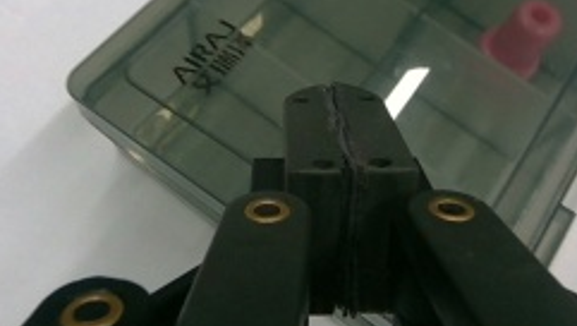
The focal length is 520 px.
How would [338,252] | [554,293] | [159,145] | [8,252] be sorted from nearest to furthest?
1. [554,293]
2. [338,252]
3. [159,145]
4. [8,252]

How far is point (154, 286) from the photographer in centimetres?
17.8

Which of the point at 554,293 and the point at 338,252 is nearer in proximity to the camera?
the point at 554,293

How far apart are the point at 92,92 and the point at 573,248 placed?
7.13 inches

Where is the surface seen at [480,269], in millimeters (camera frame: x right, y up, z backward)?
(24, -13, -66)

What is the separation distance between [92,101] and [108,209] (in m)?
0.05

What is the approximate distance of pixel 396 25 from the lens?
194mm

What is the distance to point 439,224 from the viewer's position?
0.07m

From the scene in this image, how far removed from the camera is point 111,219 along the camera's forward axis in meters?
0.18

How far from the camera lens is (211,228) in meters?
0.19

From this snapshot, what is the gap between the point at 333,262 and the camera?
0.293 ft

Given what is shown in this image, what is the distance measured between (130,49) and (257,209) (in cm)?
10.0

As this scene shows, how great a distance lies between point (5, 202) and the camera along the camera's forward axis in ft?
0.60

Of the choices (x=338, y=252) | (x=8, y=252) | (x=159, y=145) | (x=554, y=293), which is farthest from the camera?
(x=8, y=252)

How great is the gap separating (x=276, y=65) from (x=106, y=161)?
0.248 ft

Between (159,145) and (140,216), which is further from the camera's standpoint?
(140,216)

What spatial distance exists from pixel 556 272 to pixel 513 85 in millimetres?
72

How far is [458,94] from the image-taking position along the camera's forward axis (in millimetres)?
191

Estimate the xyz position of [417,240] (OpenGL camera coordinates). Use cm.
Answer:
(1.8, -1.1, -7.4)

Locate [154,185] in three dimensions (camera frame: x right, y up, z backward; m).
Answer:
(-0.049, -0.008, -0.191)

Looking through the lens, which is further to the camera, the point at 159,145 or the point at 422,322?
the point at 159,145

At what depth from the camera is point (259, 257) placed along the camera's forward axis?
0.07 meters

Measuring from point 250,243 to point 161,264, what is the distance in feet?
0.39
